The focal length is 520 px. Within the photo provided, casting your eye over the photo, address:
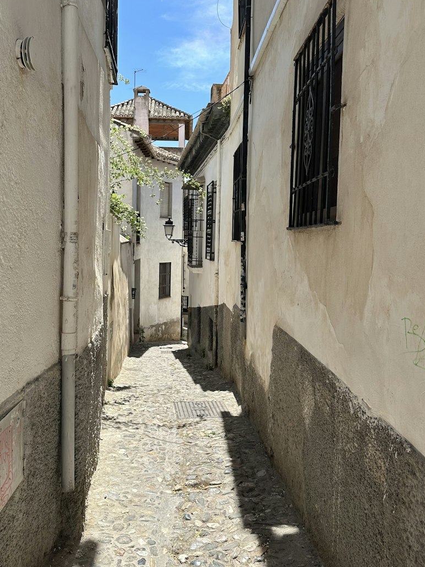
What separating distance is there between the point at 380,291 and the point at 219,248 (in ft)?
24.8

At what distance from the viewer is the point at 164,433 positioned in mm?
6070

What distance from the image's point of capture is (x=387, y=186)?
7.65 feet

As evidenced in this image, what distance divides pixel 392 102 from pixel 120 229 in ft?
30.9

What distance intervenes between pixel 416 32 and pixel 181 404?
6166mm

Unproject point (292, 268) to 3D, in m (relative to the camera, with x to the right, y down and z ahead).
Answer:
(0.63, -0.12, 4.17)

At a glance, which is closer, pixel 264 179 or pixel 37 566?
pixel 37 566

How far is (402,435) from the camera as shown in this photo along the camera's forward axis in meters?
2.12

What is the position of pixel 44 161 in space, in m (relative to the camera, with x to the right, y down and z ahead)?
(-0.99, -0.72, 3.02)

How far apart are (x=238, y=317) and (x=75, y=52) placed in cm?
462

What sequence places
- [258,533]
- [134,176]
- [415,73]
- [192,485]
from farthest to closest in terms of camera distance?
[134,176] > [192,485] > [258,533] > [415,73]

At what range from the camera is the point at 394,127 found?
2267mm

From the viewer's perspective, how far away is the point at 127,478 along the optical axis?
474 centimetres

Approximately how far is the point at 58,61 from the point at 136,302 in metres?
15.8

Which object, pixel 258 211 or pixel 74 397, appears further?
pixel 258 211

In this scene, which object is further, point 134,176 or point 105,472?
point 134,176

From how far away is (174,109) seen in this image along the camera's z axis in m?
28.1

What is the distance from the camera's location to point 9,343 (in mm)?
2453

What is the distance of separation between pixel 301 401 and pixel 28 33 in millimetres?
2882

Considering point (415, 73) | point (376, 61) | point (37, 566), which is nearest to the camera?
point (415, 73)

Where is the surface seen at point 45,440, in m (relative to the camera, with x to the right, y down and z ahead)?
(-1.01, 0.95, 3.15)

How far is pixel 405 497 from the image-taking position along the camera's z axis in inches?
80.8

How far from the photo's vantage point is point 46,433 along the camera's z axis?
3.15 m
